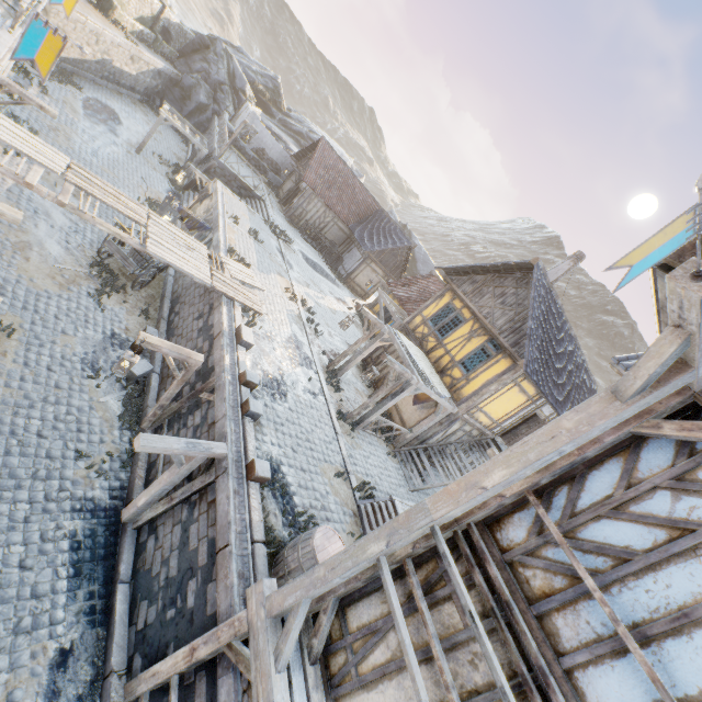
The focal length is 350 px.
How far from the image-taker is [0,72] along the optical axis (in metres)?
10.9

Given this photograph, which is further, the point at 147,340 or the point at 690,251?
the point at 147,340

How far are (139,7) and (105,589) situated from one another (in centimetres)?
3901

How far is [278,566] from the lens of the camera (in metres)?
6.41

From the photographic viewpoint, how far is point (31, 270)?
10.7 m

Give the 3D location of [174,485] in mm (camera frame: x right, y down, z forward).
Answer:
(-3766, 2874, 7508)

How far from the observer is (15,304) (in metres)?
9.64

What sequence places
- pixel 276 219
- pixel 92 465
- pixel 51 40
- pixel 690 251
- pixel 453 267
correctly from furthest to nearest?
pixel 276 219 > pixel 453 267 > pixel 92 465 > pixel 51 40 > pixel 690 251

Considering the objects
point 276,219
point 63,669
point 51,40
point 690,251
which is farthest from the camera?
point 276,219

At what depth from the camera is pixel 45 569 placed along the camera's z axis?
6.63 meters

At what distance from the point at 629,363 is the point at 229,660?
805cm

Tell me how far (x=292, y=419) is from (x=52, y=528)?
5.58 m

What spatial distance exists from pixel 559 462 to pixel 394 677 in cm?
337

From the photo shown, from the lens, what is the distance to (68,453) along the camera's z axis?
8266 mm

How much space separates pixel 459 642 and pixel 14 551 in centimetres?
787

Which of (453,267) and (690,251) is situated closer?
(690,251)

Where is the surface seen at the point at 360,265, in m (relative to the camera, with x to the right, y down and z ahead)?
(0.73, -6.65, 27.47)

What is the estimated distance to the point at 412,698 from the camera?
415cm

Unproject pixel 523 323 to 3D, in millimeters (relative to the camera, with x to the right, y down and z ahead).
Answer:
(6668, -1080, 13547)

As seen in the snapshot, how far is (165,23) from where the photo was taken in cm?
3031

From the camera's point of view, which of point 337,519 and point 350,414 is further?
point 350,414

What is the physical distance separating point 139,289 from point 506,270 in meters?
15.0

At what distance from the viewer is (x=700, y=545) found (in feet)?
10.7
